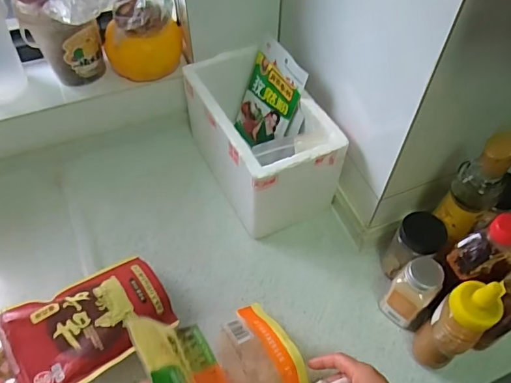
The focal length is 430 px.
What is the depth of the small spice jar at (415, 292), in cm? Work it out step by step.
Edge pixels: (436, 261), (388, 318)
Actual span ≈ 9.8 cm
Span in the image = √((436 - 388)² + (318 - 261)²) = 75 px
Depth = focal length × actual span / span in the image = 430 × 9.8 / 75 = 56.2 cm
